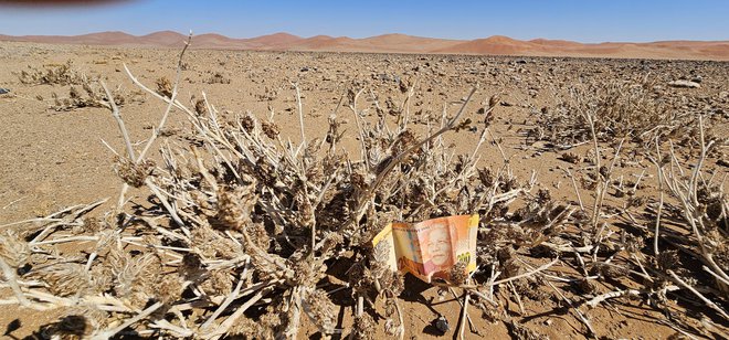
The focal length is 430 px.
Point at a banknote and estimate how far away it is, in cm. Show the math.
Position in the image: (430, 246)
Edges: (374, 246), (475, 242)
Size in the image = √((475 - 374)² + (246 - 242)²) = 101 px
True size ≈ 12.2 cm
Depth = focal length × true size / size in the image = 430 × 12.2 / 101 = 51.9 cm
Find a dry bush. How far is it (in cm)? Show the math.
Position in the image: (610, 114)
Edges: (537, 118), (694, 116)
Size in the image = √((694 - 537)² + (118 - 116)²) = 157 px
True size ≈ 48.1 cm
Depth = focal length × true size / size in the image = 430 × 48.1 / 157 = 131.7 cm
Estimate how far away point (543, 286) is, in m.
0.578
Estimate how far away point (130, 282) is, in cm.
38.5
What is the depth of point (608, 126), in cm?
130.8
